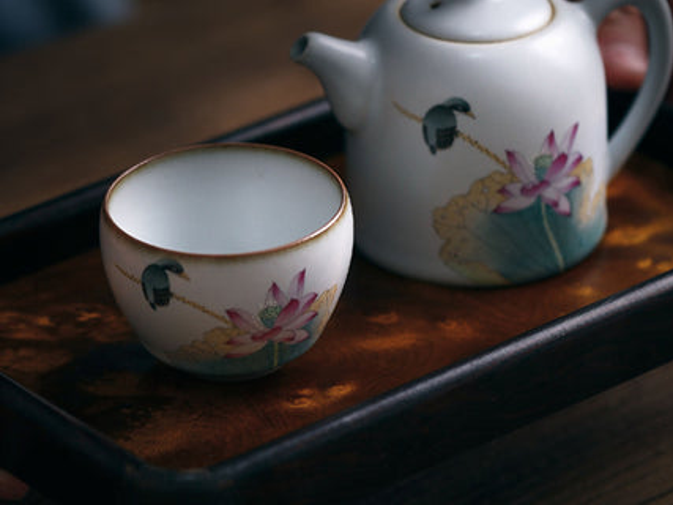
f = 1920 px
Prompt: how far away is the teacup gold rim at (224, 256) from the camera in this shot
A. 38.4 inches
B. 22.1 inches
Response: B. 22.1 inches

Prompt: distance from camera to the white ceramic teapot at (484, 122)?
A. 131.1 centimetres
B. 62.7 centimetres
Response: B. 62.7 centimetres

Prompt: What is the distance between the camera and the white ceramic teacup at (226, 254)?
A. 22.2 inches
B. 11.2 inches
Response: A. 22.2 inches

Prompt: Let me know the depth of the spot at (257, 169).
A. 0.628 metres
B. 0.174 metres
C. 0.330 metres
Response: A. 0.628 metres

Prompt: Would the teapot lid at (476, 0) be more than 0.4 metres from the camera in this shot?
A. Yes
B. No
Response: A. Yes

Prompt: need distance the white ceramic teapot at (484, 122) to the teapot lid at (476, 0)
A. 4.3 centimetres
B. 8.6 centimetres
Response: A. 4.3 centimetres

